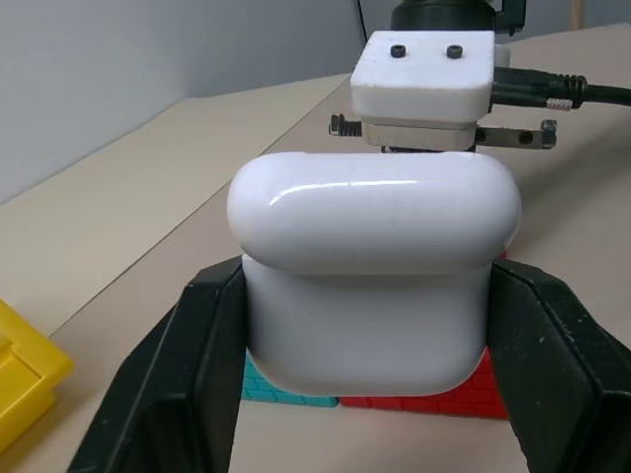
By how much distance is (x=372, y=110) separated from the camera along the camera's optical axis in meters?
0.155

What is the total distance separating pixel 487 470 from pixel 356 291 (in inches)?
4.09

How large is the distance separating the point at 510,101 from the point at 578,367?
0.119 meters

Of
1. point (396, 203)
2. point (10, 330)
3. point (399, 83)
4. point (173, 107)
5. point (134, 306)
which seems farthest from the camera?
point (173, 107)

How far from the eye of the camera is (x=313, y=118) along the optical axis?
22.79 inches

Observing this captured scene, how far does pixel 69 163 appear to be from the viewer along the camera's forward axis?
27.92 inches

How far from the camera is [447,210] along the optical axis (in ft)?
0.238

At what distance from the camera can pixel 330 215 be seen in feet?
0.242

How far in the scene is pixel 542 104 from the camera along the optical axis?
0.519 feet

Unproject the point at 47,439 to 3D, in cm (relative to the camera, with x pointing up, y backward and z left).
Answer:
(-10.0, -21.7, 13.1)

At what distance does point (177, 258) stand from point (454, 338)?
11.53 inches

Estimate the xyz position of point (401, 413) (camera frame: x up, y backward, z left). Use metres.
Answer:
(-0.072, -0.180, -0.035)

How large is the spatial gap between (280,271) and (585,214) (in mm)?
236

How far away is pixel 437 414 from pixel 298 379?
10.6 cm

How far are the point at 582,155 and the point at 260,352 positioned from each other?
0.308m

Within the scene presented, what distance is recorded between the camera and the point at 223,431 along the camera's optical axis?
0.073 m

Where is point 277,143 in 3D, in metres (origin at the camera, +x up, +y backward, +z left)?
(0.109, -0.529, 0.045)

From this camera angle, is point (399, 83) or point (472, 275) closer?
point (472, 275)

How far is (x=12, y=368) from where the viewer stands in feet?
0.689

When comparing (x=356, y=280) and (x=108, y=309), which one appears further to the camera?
(x=108, y=309)

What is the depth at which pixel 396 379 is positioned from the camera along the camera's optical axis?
3.54 inches

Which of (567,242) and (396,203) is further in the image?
(567,242)

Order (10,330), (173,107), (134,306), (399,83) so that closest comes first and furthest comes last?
(399,83) < (10,330) < (134,306) < (173,107)
